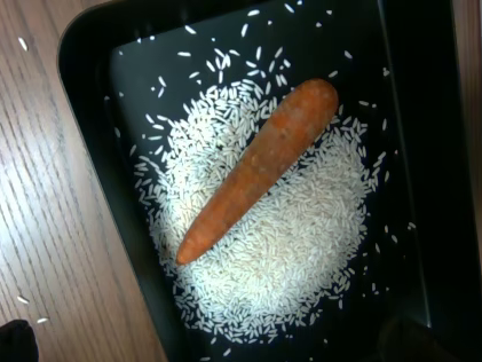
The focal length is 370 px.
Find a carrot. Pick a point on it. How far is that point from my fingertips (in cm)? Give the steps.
Where the fingertips would meet: at (202, 338), depth ≈ 9.5 cm
Carrot: at (297, 124), depth ≈ 19.3 cm
Ahead = object depth − fingertip depth = 19.3 − 9.5 = 9.8 cm
Right of the fingertips ≈ 4.8 cm
Down from the fingertips ≈ -7.7 cm
Straight-line distance = √(ahead² + right² + down²) = √(9.8² + 4.8² + (-7.7)²) = 13.4 cm
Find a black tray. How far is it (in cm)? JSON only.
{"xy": [395, 33], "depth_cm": 21.0}
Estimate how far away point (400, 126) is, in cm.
22.7
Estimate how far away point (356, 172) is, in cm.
23.1
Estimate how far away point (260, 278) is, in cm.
24.2
